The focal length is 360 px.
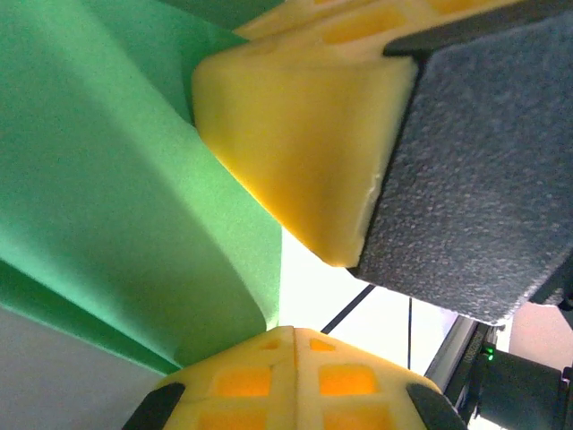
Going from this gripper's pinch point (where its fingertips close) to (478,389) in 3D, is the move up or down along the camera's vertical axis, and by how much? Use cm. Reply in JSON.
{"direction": "down", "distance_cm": 11.0}

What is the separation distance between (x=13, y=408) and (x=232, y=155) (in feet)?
0.162

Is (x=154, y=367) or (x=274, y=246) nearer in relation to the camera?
(x=154, y=367)

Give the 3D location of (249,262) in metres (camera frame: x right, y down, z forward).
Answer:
(-0.008, 0.011, 0.082)

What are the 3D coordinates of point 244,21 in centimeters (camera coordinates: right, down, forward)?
(-0.8, -3.9, 7.0)

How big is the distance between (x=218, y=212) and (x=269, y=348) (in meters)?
0.032

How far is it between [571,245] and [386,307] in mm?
111

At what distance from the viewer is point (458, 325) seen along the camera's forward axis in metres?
0.275

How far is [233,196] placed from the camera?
7.5cm

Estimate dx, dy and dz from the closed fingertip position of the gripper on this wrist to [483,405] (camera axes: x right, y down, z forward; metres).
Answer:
(0.166, 0.125, 0.202)

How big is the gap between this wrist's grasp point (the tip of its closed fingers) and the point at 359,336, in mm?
53

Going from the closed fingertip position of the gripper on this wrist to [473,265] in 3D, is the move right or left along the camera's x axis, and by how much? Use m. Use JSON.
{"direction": "right", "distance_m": 0.027}

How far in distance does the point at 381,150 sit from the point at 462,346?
0.314 meters

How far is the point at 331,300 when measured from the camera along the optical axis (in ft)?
0.384

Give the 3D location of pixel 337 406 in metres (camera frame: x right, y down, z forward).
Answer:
(0.009, 0.031, 0.058)

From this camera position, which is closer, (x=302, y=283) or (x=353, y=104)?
(x=353, y=104)

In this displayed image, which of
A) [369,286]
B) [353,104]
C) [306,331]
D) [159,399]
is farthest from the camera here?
[369,286]

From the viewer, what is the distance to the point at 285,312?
9.8 centimetres

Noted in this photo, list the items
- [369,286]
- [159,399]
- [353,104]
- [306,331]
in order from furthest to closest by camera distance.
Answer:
[369,286] → [306,331] → [159,399] → [353,104]

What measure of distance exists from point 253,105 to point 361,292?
0.327ft

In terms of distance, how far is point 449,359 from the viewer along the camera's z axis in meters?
0.270

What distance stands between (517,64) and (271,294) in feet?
0.234

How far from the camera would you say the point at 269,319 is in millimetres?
91

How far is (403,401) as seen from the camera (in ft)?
0.192

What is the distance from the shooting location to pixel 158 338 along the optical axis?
6.7 centimetres

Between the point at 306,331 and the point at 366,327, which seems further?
the point at 366,327

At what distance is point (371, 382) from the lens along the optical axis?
6.8 cm
